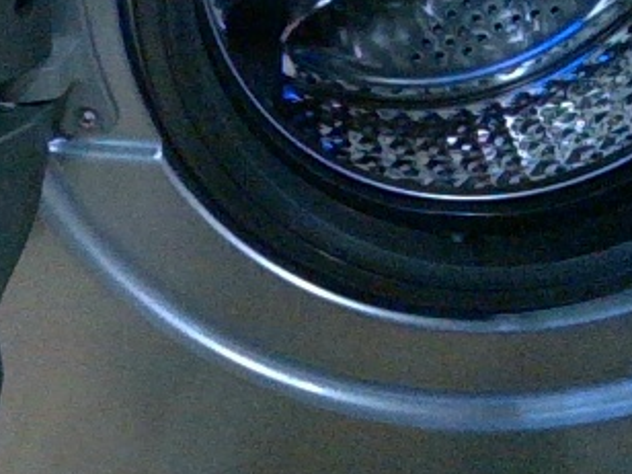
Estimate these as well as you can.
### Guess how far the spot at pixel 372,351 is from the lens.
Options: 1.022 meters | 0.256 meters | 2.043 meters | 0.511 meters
0.511 meters

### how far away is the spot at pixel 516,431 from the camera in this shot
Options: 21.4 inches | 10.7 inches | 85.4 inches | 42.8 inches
21.4 inches

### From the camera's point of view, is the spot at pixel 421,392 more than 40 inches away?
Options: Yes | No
No

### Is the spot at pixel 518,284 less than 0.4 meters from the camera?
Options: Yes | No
No

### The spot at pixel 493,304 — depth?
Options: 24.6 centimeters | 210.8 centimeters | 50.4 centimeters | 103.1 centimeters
50.4 centimeters

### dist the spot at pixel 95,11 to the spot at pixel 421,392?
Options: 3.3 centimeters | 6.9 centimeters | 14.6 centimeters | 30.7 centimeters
30.7 centimeters

